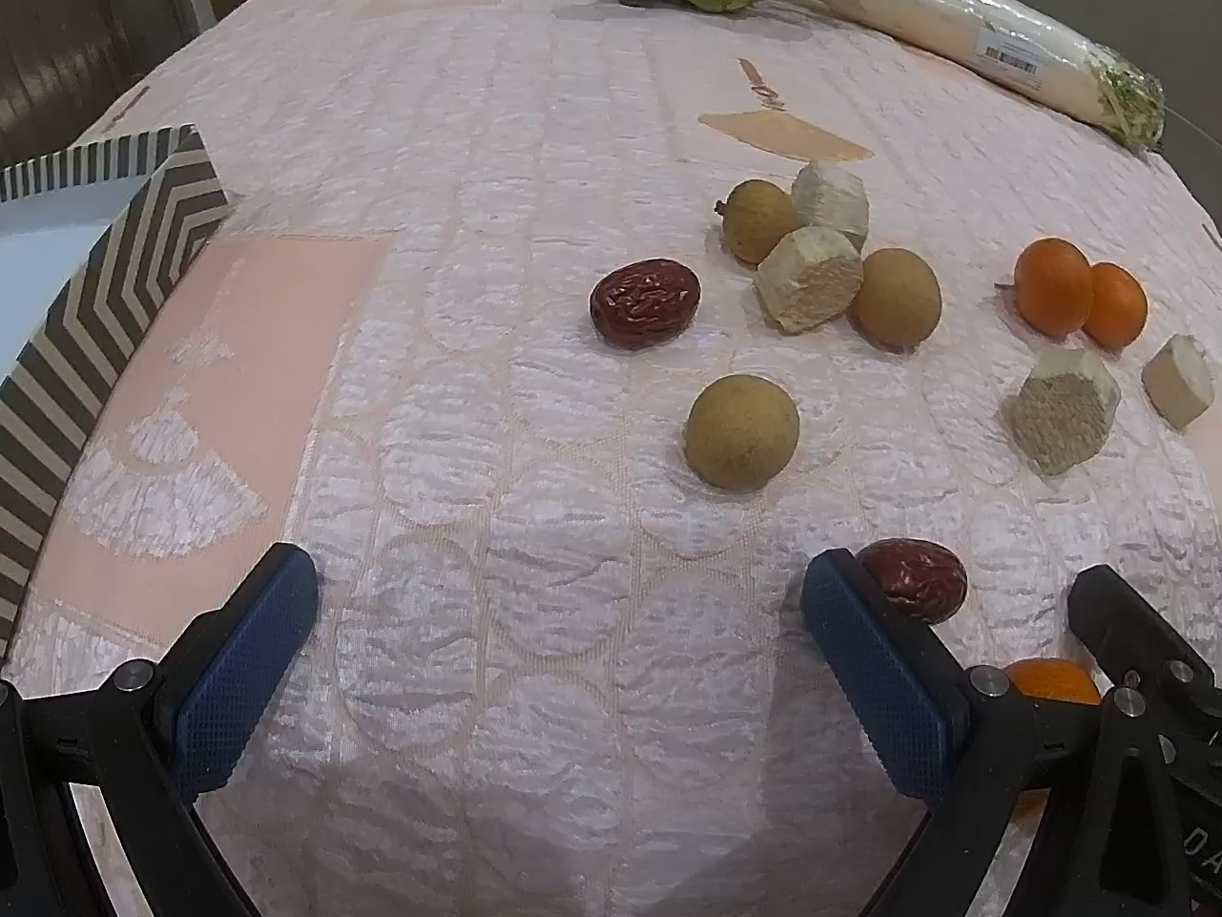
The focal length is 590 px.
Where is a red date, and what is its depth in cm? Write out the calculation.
Position in the image: (649, 301)
Edges: (592, 321), (698, 285)
Apparent span = sqrt((698 - 592)^2 + (321 - 285)^2) = 112 px
Actual span ≈ 2.8 cm
Distance from the camera = focal length * actual span / apparent span = 590 * 2.8 / 112 = 14.8 cm
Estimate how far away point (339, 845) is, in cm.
7.9
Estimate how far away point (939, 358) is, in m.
0.145
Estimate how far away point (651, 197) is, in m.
0.186
